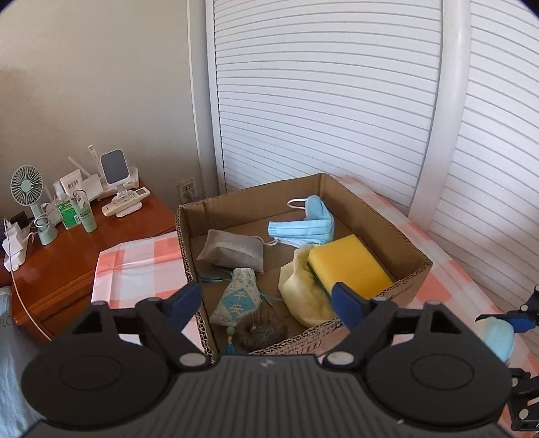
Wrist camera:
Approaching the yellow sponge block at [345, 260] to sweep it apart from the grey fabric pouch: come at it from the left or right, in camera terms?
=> left
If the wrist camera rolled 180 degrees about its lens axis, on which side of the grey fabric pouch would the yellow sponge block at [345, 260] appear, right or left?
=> left
